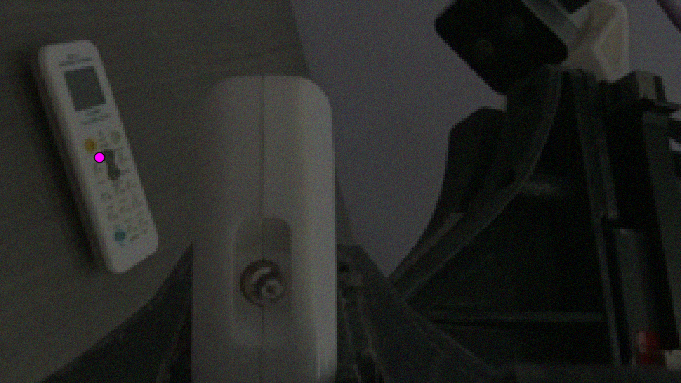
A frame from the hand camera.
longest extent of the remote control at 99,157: 130 mm
